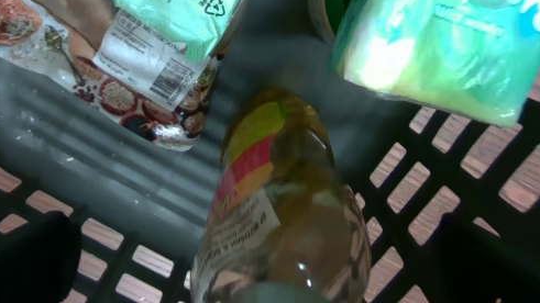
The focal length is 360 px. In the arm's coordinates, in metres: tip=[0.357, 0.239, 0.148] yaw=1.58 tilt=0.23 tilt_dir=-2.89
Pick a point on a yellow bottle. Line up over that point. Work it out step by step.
Yellow bottle: pixel (284, 248)
Where the gripper would land: (239, 232)
Error right in the picture: about 0.012 m
Error up in the picture: about 0.001 m
Picture right, in the arm's axes = (cos(yaw), sin(yaw)) = (cos(1.58), sin(1.58)) = (-0.009, 1.000)
Picture up, in the arm's axes = (-sin(yaw), cos(yaw)) = (-1.000, -0.009)
Move = error right * picture right + error up * picture up = 0.012 * (-0.009, 1.000) + 0.001 * (-1.000, -0.009) = (-0.001, 0.012) m
Goal = tip + move = (0.357, 0.239) + (-0.001, 0.012) = (0.356, 0.251) m
Distance to move = sqrt((-0.001)^2 + 0.012^2) = 0.012 m
Lined up before moving (within 0.02 m)? 0.012 < 0.02, so yes
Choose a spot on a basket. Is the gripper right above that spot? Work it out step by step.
Basket: pixel (8, 154)
Where the gripper would land: (239, 232)
Error right in the picture: about -0.156 m
Error up in the picture: about -0.030 m (measured in the arm's xy plane; from this camera angle, the point appears above the landing spot)
Picture right, in the arm's axes = (cos(yaw), sin(yaw)) = (cos(1.58), sin(1.58)) = (-0.009, 1.000)
Picture up, in the arm's axes = (-sin(yaw), cos(yaw)) = (-1.000, -0.009)
Move = error right * picture right + error up * picture up = -0.156 * (-0.009, 1.000) + (-0.030) * (-1.000, -0.009) = (0.031, -0.156) m
Goal = tip + move = (0.357, 0.239) + (0.031, -0.156) = (0.388, 0.083) m
Distance to move = sqrt(0.031^2 + (-0.156)^2) = 0.159 m
Lined up (within 0.02 m)? 0.159 >= 0.02, so no
